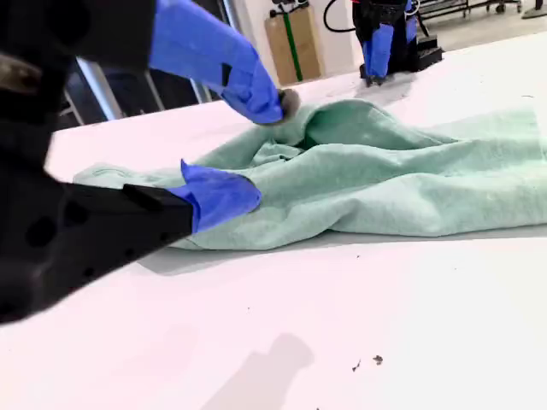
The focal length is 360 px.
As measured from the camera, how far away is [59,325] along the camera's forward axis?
6.73 inches

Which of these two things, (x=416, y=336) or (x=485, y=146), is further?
(x=485, y=146)

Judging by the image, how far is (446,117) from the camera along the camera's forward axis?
0.281m

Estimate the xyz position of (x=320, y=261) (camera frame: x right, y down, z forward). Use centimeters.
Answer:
(1.2, 3.1, 16.1)

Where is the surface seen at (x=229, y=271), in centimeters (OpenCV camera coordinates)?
(-3.0, 3.8, 17.3)

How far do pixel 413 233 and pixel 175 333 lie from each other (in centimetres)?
10.6

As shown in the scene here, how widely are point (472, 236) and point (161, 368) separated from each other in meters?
0.130

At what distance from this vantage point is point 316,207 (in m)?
0.174

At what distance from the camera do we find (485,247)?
0.469 feet

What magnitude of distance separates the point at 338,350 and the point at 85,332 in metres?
0.113

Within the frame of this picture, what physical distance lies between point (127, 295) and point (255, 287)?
0.066m

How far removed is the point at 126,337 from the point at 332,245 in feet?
0.312

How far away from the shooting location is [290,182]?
0.593 feet

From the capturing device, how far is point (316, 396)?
0.107 m

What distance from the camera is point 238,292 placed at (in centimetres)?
15.7

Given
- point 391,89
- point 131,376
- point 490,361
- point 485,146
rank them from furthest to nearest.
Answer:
1. point 391,89
2. point 485,146
3. point 131,376
4. point 490,361

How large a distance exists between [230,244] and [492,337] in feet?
0.386

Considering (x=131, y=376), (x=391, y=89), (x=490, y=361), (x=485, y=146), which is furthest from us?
(x=391, y=89)

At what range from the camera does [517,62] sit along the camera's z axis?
358 mm

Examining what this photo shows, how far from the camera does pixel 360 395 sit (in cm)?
10.4

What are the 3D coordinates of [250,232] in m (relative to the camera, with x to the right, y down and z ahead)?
(-0.021, 0.019, 0.181)

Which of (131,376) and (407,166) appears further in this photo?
(407,166)

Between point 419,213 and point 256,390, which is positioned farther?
point 419,213
